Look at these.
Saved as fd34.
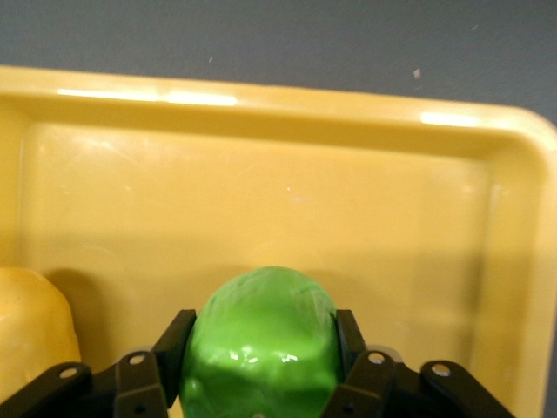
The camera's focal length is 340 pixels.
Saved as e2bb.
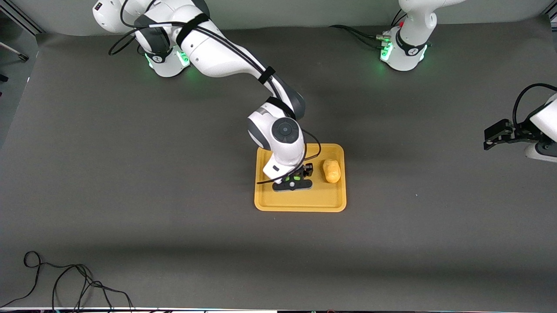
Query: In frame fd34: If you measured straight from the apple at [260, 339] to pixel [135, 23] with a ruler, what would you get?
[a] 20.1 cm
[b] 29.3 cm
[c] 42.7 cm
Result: [a] 20.1 cm
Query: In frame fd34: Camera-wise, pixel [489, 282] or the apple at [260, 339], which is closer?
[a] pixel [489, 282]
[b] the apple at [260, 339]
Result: [b] the apple at [260, 339]
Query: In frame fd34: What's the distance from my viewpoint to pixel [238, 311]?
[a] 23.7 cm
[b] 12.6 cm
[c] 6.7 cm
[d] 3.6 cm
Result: [b] 12.6 cm
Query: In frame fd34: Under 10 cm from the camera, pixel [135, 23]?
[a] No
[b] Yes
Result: [a] No
